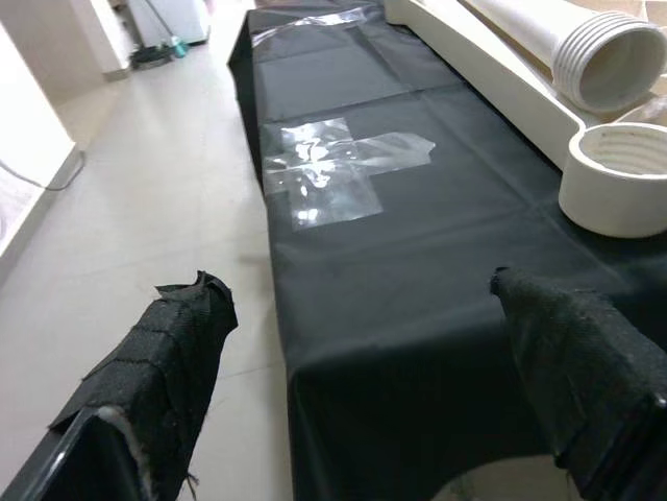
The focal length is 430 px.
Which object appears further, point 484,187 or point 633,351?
point 484,187

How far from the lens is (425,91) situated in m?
0.388

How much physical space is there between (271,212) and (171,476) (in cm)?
21.2

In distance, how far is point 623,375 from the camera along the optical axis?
0.063 meters

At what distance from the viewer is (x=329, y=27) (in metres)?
0.607

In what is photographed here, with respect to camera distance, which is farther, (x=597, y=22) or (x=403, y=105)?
(x=403, y=105)

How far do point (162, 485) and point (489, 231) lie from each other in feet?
0.655

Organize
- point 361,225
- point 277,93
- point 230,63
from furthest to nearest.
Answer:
point 230,63 → point 277,93 → point 361,225

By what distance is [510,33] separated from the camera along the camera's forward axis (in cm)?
35.7

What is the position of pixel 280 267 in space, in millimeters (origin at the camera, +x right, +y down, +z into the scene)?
(-31, 9, 228)

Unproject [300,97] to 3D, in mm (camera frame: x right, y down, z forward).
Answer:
(-38, -152, 421)

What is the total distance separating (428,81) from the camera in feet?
1.330

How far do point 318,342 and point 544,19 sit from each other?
0.926 ft

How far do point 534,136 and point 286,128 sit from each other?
0.648 ft

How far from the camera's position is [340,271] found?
218mm

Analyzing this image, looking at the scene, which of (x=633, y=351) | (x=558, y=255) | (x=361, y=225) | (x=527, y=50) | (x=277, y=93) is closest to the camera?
(x=633, y=351)

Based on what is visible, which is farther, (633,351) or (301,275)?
(301,275)

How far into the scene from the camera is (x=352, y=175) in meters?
0.295

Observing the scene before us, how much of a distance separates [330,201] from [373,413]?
0.139m

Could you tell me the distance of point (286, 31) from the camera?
627 mm

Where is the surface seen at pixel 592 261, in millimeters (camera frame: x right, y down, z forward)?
(119, 5, 201)

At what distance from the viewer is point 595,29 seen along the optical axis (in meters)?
0.245

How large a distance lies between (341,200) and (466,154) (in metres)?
0.096
